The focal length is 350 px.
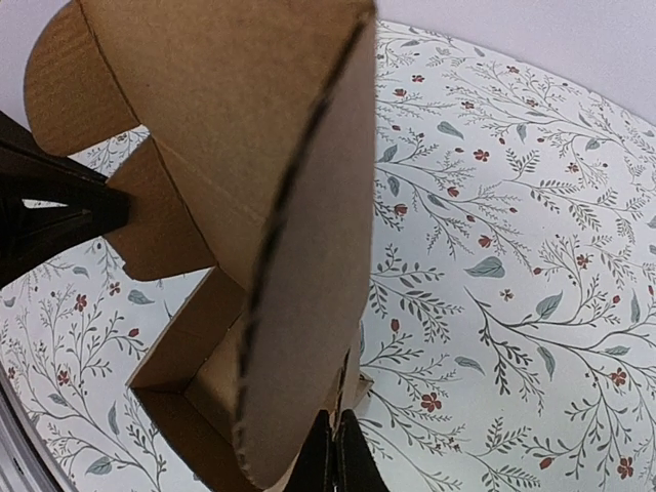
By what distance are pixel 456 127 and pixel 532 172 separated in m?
0.09

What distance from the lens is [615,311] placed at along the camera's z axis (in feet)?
0.74

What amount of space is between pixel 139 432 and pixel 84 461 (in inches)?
2.81

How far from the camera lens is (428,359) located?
0.764ft

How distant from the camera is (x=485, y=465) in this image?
7.44 inches

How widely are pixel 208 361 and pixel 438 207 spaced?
227 mm

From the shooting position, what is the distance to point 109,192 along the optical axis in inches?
4.68

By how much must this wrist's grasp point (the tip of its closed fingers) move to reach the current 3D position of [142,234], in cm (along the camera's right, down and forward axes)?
(-8.6, -5.7, 5.1)

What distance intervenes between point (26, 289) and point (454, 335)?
0.45 meters

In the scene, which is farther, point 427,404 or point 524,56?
point 524,56

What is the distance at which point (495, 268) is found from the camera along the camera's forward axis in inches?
10.27

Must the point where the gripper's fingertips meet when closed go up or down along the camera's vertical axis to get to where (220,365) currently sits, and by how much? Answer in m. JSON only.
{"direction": "down", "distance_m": 0.038}

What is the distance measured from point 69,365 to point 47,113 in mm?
271

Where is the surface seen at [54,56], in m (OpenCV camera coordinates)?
(-0.090, -0.062, 0.079)

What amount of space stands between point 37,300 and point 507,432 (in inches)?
18.23

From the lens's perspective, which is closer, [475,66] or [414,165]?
[414,165]

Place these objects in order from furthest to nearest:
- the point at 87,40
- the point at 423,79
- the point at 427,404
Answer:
1. the point at 423,79
2. the point at 427,404
3. the point at 87,40

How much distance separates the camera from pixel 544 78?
38.2cm

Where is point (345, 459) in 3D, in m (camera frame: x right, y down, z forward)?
(0.003, 0.045, 0.064)

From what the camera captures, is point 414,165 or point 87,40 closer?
point 87,40

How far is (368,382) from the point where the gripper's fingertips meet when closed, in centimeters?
14.5

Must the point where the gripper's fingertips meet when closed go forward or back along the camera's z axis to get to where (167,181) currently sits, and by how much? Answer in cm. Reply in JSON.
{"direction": "forward", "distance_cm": 4.0}

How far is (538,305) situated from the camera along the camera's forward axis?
24.0 cm

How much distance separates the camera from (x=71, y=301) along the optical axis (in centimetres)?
28.5

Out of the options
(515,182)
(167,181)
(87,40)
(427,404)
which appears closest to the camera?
(87,40)

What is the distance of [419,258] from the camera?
0.27 metres

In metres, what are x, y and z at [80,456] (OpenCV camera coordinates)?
(-0.215, 0.183, 0.208)
